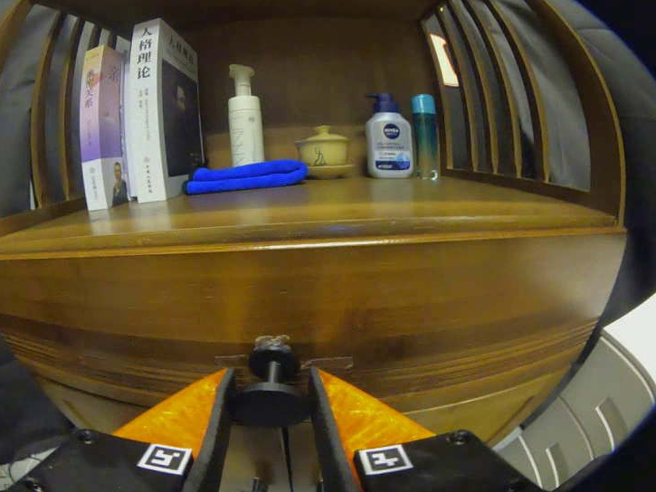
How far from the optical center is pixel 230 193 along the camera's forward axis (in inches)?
10.86

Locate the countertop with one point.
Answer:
(308,213)

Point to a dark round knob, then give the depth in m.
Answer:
[272,395], 0.110 m

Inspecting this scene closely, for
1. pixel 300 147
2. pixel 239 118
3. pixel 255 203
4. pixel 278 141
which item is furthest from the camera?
pixel 278 141

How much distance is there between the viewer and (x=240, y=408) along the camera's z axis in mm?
109

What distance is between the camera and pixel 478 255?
146 millimetres

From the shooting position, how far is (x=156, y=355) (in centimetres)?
14.4

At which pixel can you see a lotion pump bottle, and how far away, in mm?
(388, 139), 367 mm

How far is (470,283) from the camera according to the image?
0.491ft

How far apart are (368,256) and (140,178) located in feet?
0.841

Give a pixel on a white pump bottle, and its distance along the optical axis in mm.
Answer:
(243, 118), 333 mm

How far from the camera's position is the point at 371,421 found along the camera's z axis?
8.7cm

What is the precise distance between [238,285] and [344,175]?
32.5 cm

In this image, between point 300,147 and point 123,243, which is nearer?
point 123,243

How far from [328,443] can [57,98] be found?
0.444m

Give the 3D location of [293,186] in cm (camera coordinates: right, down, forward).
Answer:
(-3.5, -7.1, 30.4)

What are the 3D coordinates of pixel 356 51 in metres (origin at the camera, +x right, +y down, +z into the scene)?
(0.068, -0.385, 0.405)

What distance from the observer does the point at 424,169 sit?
399 mm

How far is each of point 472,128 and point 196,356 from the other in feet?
1.456

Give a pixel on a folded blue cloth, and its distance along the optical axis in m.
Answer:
(247, 176), 0.306 m

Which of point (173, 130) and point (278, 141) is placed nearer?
point (173, 130)

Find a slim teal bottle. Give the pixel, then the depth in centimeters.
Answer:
[424, 135], 38.0 centimeters

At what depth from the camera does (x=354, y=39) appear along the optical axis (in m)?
0.397
